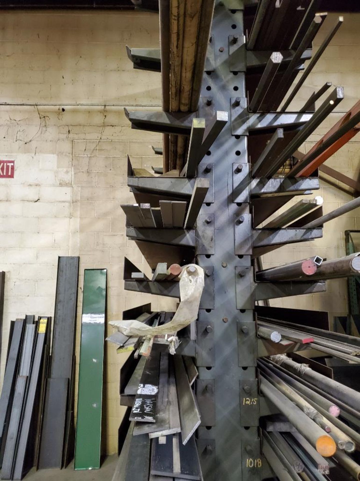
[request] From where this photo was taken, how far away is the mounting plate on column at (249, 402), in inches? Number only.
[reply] 82.5
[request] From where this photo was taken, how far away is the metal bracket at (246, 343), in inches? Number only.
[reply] 84.0
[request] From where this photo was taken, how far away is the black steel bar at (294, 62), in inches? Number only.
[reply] 75.9
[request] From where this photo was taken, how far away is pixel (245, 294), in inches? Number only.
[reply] 85.3
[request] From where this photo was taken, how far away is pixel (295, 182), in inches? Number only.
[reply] 85.3
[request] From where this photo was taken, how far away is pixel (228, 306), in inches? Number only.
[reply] 85.4
